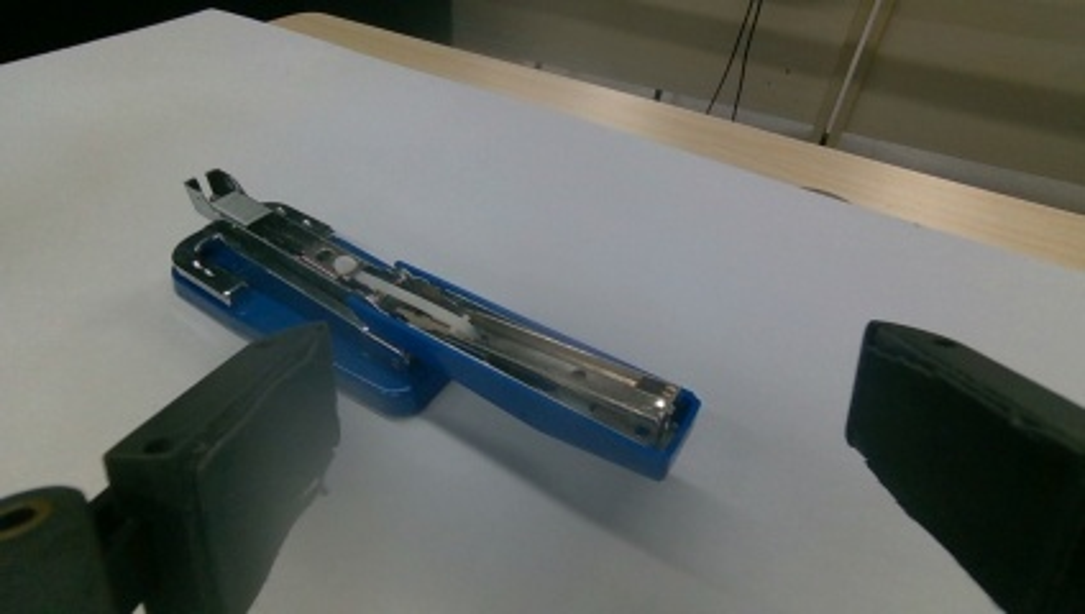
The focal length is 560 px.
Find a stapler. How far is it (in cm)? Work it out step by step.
Location: (436, 333)
Endpoints: (387, 412), (448, 282)
Apparent size = √((448 − 387)² + (412 − 282)²) = 144 px
Real size ≈ 4.7 cm
Depth = focal length × real size ÷ apparent size = 560 × 4.7 ÷ 144 = 18.3 cm
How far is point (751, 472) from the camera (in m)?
0.173
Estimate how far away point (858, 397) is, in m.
0.090
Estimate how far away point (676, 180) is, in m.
0.298
